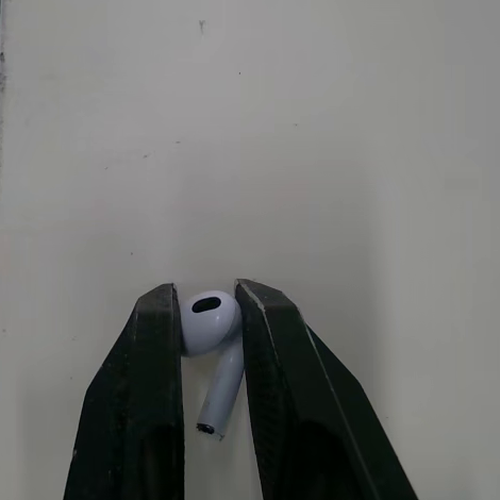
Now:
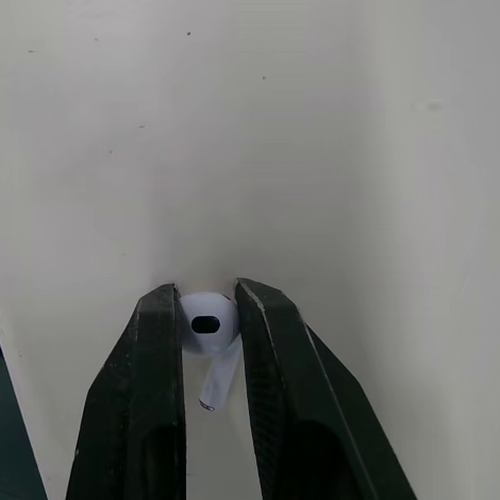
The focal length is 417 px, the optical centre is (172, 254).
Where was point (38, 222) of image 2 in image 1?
[58, 208]
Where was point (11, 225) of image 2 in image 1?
[32, 204]
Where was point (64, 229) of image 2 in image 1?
[80, 219]
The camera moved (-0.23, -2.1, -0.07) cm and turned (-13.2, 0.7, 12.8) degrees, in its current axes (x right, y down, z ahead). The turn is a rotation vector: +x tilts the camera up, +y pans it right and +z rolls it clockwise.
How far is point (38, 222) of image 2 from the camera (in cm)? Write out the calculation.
In image 1: (58, 208)
Lens distortion: small
Corrected for the turn = (58, 208) rotated by (13.2, -0.7, -12.8) degrees = (28, 136)
Parallax in y = 136 − 222 = -86 px
Pixels from centre = 136 − 254 = -118 px
Depth = (focal length × move down − pixels from centre × move ahead) ÷ parallax = (417 × (-2.1) − (-118) × (-0.07)) ÷ (-86) = (-875.7 − 8.26) ÷ (-86) = -883.96 ÷ (-86) = 10.3 cm
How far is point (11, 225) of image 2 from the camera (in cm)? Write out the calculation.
In image 1: (32, 204)
Lens distortion: small
Corrected for the turn = (32, 204) rotated by (13.2, -0.7, -12.8) degrees = (0, 138)
Parallax in y = 138 − 225 = -87 px
Pixels from centre = 138 − 254 = -116 px
Depth = (focal length × move down − pixels from centre × move ahead) ÷ parallax = (417 × (-2.1) − (-116) × (-0.07)) ÷ (-87) = (-875.7 − 8.12) ÷ (-87) = -883.82 ÷ (-87) = 10.2 cm
